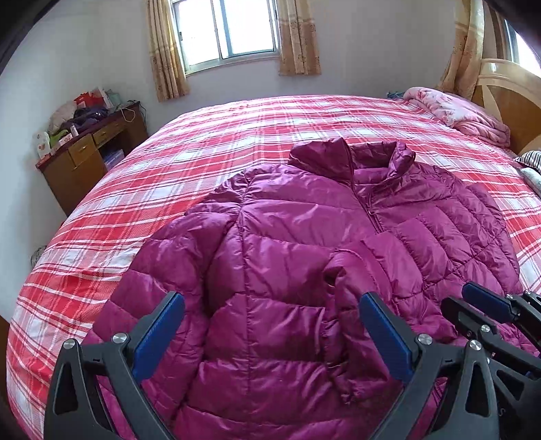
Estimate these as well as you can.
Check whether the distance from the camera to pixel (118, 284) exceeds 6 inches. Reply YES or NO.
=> YES
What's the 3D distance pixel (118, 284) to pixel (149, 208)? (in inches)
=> It's about 7.2 inches.
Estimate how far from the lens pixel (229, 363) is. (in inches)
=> Estimated at 4.6 inches.
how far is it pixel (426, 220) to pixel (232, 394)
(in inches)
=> They're about 10.5 inches apart.
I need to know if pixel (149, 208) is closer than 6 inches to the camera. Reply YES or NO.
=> NO
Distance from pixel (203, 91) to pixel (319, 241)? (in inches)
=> Roughly 84.9 inches.
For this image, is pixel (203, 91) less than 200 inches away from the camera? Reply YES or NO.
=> YES
